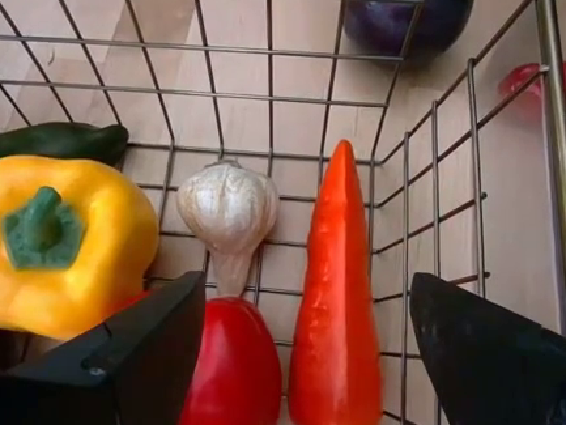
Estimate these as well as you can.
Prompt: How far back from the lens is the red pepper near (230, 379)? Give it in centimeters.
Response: 14.4 centimeters

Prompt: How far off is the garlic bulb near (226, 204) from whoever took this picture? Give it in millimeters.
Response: 188 millimeters

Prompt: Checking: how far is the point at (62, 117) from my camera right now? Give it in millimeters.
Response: 258 millimeters

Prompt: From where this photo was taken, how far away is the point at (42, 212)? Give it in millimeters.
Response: 149 millimeters

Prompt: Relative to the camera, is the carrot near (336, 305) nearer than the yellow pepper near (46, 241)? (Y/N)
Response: N

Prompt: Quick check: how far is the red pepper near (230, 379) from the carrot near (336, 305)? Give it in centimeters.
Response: 5.6 centimeters

